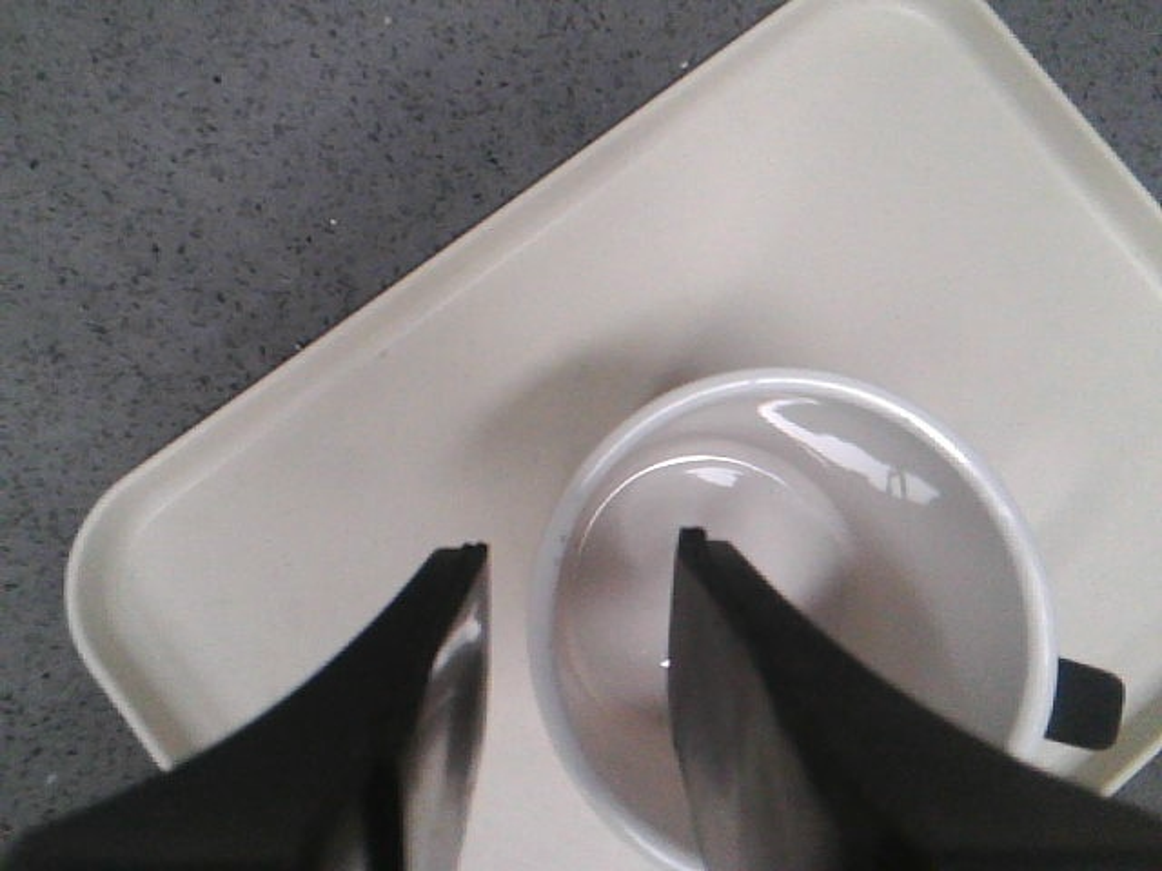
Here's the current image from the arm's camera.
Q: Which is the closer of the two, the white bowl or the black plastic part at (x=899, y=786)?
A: Of the white bowl and the black plastic part at (x=899, y=786), nearest the camera position is the black plastic part.
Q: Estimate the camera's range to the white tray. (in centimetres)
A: The white tray lies at roughly 26.3 cm from the camera.
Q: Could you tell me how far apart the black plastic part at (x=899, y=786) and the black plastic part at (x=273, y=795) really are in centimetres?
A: A straight line from the black plastic part at (x=899, y=786) to the black plastic part at (x=273, y=795) would be 4.5 cm long.
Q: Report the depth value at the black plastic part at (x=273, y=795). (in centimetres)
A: From the look of it, the black plastic part at (x=273, y=795) is 6.4 cm from the camera.
